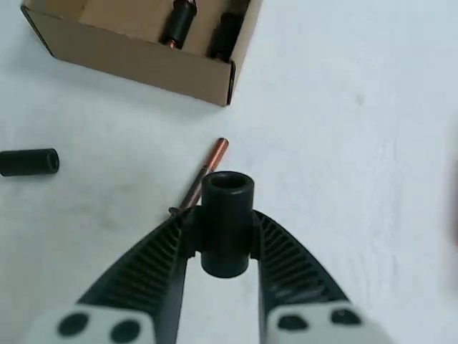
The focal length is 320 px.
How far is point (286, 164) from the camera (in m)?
0.250
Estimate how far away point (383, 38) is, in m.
0.298
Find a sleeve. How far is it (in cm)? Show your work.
Position in the image: (227, 222)
Edges: (225, 277), (228, 171)
Apparent size = sqrt((228 - 225)^2 + (277 - 171)^2) = 106 px
Actual size ≈ 4.3 cm
Distance from the camera = focal length * actual size / apparent size = 320 * 4.3 / 106 = 13.0 cm
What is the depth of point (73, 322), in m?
0.073
